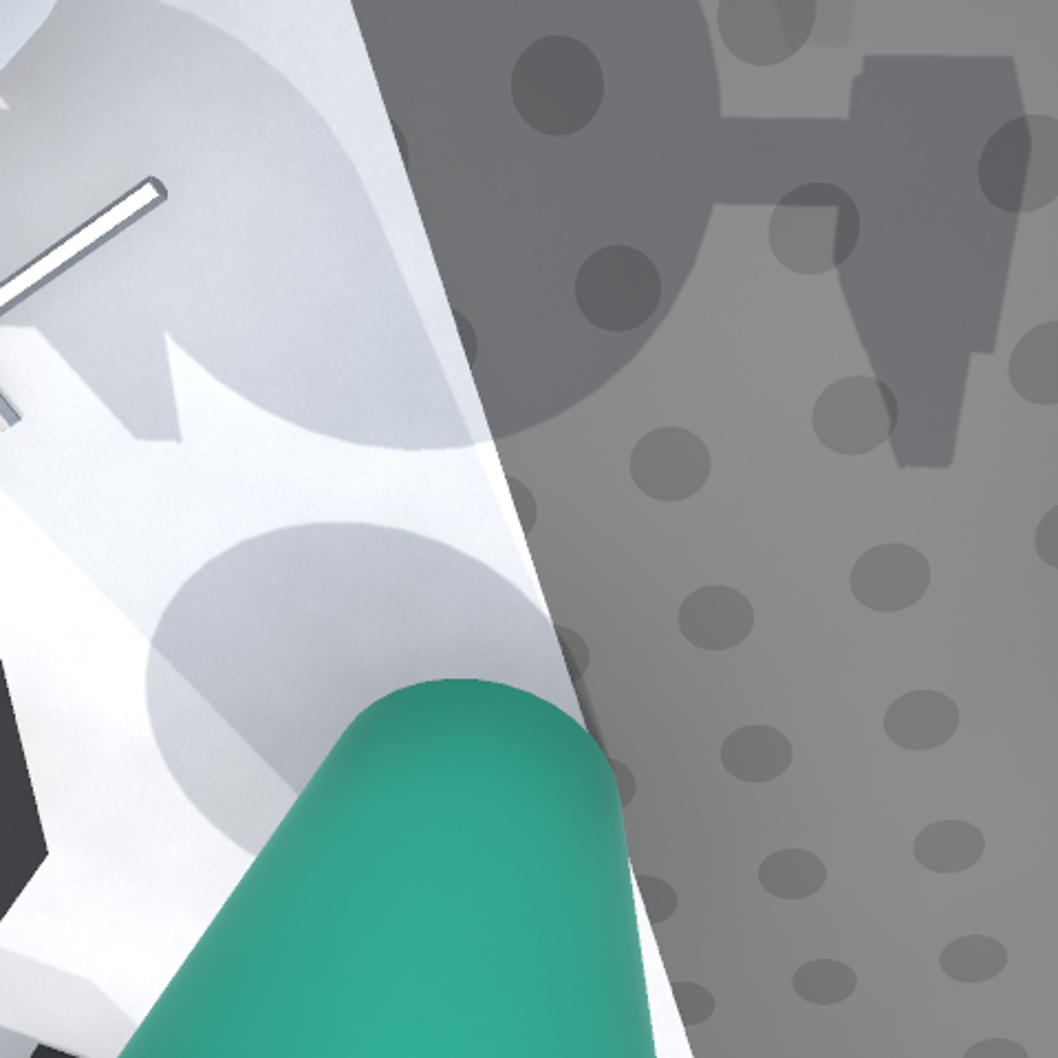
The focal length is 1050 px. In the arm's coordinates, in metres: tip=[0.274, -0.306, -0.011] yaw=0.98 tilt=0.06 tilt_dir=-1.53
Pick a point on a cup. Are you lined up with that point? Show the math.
Cup: pixel (428, 900)
Where the gripper would land: (616, 474)
Gap right in the picture ~ -0.019 m
Gap up in the picture ~ -0.031 m
Picture right, in the arm's axes = (cos(yaw), sin(yaw)) = (cos(0.98), sin(0.98)) = (0.557, 0.830)
Picture up, in the arm's axes = (-sin(yaw), cos(yaw)) = (-0.830, 0.557)
Move = gap right * picture right + gap up * picture up = -0.019 * (0.557, 0.830) + (-0.031) * (-0.830, 0.557) = (0.015, -0.033) m
Target = tip + move = (0.274, -0.306) + (0.015, -0.033) = (0.289, -0.339) m
Length of the move = sqrt(0.015**2 + (-0.033)**2) = 0.036 m
Lined up (within 0.02 m)? 0.036 >= 0.02, so no
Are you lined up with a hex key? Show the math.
Hex key: pixel (27, 285)
Where the gripper would land: (616, 474)
Gap right in the picture ~ -0.084 m
Gap up in the picture ~ 0.029 m
Picture right, in the arm's axes = (cos(yaw), sin(yaw)) = (cos(0.98), sin(0.98)) = (0.557, 0.830)
Picture up, in the arm's axes = (-sin(yaw), cos(yaw)) = (-0.830, 0.557)
Move = gap right * picture right + gap up * picture up = -0.084 * (0.557, 0.830) + 0.029 * (-0.830, 0.557) = (-0.071, -0.054) m
Target = tip + move = (0.274, -0.306) + (-0.071, -0.054) = (0.203, -0.360) m
Length of the move = sqrt((-0.071)**2 + (-0.054)**2) = 0.089 m
Lined up (within 0.02 m)? 0.089 >= 0.02, so no
